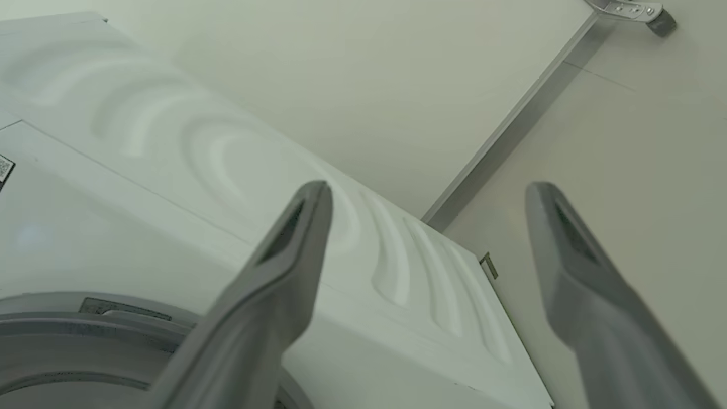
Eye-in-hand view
Estimate how far from the lens the point at column 516, row 320 is.
82.9 centimeters
Could you tell me how far apart the point at column 118, row 104 and the point at column 426, row 70 really are?
61.3 centimeters
How far off is the point at column 113, row 176 from whoever took this picture?
49.8 centimeters
What's the depth to the point at column 426, row 70?
102.3 centimeters
Is the gap between the camera and the point at column 118, row 104 smaller than 20 centimeters? Return a boolean.
false
Depth estimate for the point at column 629, row 113, please.
85.1 centimeters
Depth estimate for the point at column 451, row 308, please.
72.9 centimeters
